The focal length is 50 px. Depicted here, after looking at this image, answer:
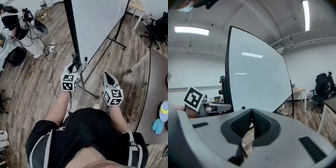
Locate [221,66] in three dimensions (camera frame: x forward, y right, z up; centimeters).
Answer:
(247.3, -174.3, 99.7)

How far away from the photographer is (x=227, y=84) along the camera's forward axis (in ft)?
0.780

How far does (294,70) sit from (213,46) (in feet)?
14.585

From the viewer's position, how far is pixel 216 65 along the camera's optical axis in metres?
2.294

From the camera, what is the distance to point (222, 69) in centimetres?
253.4

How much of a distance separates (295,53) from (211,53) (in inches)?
182.05

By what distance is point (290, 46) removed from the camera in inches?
72.73

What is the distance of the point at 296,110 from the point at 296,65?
2.298 meters

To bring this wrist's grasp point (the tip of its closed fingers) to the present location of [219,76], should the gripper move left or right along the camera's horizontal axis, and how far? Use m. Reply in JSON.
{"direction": "left", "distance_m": 1.761}

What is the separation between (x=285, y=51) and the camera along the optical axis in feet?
7.798

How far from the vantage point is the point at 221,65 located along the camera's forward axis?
97.52 inches

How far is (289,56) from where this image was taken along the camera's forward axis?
88.51 inches

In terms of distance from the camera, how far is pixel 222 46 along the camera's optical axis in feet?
6.532

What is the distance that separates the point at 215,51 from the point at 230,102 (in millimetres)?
2955

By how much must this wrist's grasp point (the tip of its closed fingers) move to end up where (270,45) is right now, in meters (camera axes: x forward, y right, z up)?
(1.868, 0.906, 1.973)

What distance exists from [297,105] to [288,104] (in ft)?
1.389

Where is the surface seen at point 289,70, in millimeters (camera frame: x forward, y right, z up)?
(2354, 2165, 806)

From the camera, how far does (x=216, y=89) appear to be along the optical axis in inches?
86.91

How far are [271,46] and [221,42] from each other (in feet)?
8.206

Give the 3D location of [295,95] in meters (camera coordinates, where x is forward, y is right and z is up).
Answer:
(2.166, 2.416, -0.666)
